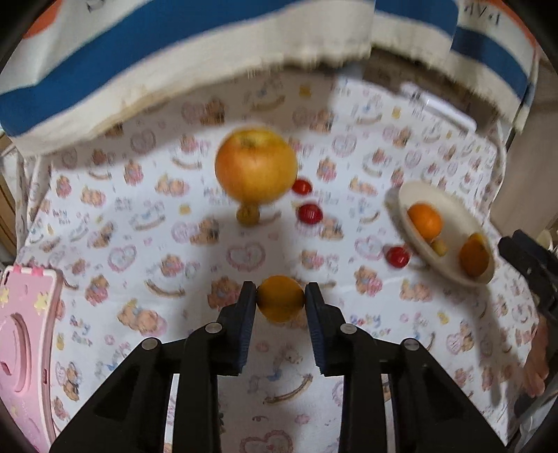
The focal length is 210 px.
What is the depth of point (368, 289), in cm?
18.6
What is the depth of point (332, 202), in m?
0.266
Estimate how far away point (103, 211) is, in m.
0.219
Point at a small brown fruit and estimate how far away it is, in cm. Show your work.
Location: (247, 214)
Edges: (236, 215), (259, 215)
Apparent size = 259 - 236 = 23 px
Actual size ~ 2.4 cm
Distance = focal length * actual size / apparent size = 210 * 2.4 / 23 = 21.9 cm
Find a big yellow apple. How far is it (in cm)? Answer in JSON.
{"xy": [256, 169], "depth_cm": 18.8}
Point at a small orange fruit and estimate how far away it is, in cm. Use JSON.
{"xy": [280, 305], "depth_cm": 11.1}
